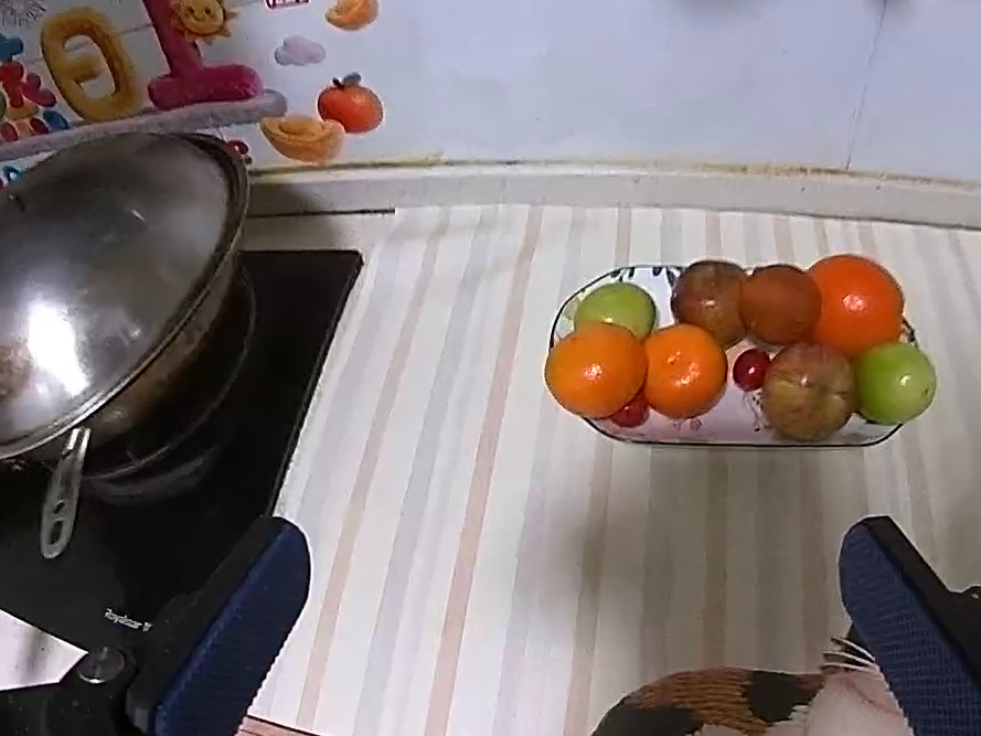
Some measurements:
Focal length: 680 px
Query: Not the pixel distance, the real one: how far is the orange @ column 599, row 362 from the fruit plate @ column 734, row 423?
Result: approx. 0.112 metres
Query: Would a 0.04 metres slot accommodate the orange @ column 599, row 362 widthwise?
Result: no
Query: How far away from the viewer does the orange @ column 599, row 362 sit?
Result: approx. 0.420 metres
